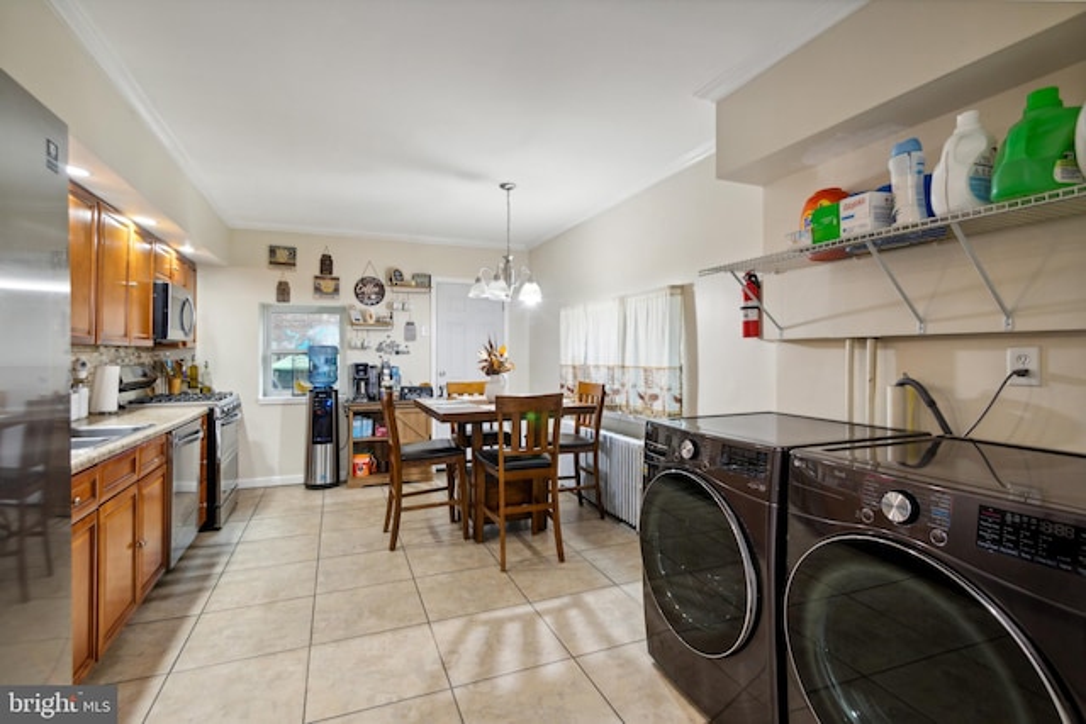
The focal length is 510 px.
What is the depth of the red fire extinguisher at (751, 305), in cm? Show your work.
Opposite edges: (750, 271), (752, 338)
Real size ~ 33.1 cm
Apparent size = sqrt((752 - 750)**2 + (338 - 271)**2) = 67 px
Distance = focal length * real size / apparent size = 510 * 33.1 / 67 = 252.0 cm
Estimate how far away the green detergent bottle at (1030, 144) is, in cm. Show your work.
Opposite edges: (1036, 89), (1036, 195)
Real size ~ 27.5 cm
Apparent size = 195 - 89 = 106 px
Distance = focal length * real size / apparent size = 510 * 27.5 / 106 = 132.3 cm
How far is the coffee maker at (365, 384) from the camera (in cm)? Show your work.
Opposite edges: (365, 362), (365, 401)
Real size ~ 37.7 cm
Apparent size = 401 - 362 = 39 px
Distance = focal length * real size / apparent size = 510 * 37.7 / 39 = 493.0 cm
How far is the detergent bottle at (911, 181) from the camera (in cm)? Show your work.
Opposite edges: (904, 139), (910, 224)
Real size ~ 27.7 cm
Apparent size = sqrt((910 - 904)**2 + (224 - 139)**2) = 85 px
Distance = focal length * real size / apparent size = 510 * 27.7 / 85 = 166.2 cm
